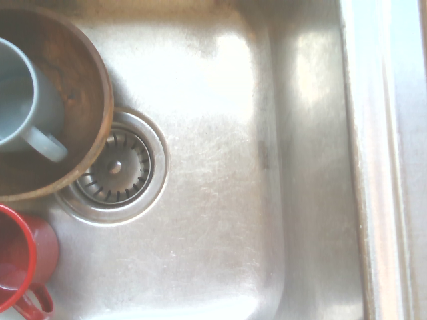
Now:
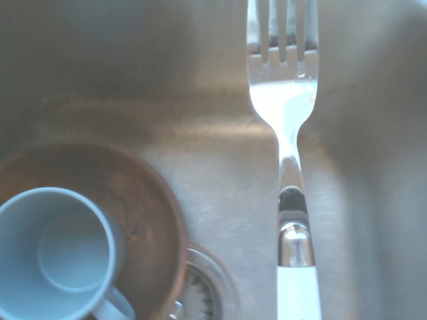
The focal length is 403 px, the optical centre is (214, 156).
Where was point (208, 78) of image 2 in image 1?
out of view
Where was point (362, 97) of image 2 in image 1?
out of view
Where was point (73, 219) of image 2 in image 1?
[9, 83]
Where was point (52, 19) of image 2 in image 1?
out of view
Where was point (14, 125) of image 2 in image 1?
out of view
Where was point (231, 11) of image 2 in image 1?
out of view
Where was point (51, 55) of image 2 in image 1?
out of view
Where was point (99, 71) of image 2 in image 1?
out of view
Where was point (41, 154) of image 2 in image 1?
out of view
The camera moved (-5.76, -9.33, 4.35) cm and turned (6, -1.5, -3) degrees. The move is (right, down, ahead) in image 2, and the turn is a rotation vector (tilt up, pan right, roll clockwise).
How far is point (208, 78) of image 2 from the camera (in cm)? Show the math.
In image 1: out of view, so can't triangulate
Depth by eye ≈ 36.2 cm
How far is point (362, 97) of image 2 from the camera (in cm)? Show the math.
In image 1: out of view, so can't triangulate
Depth by eye ≈ 30.9 cm
